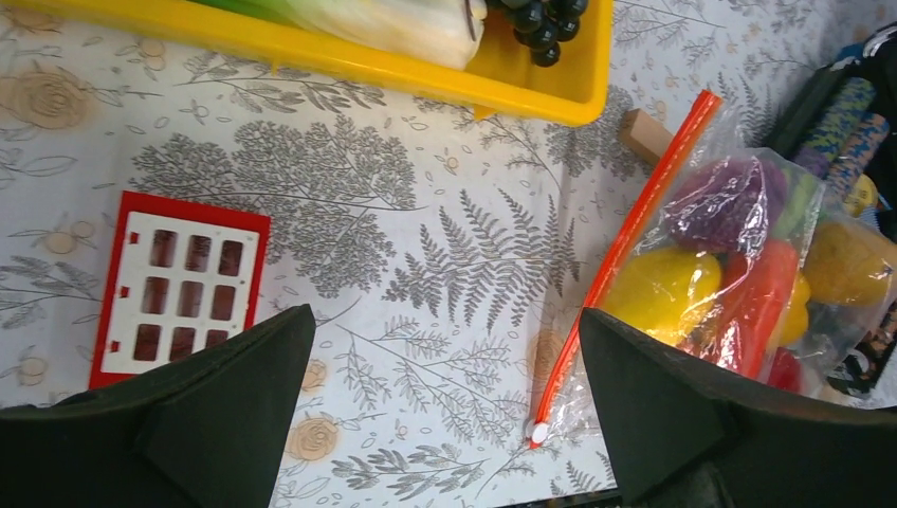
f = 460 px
If the zip strip is the target, which direction of camera turn would worsen the aim, right or left? Answer: left
If the camera pans left, does the zip strip leave the frame later or earlier than whatever is at the centre right now? Answer: earlier
Were the small wooden block at (645, 137) exchanged with an item placed at the very middle of the picture, in which direction, left or right, would the item be carried? Answer: right
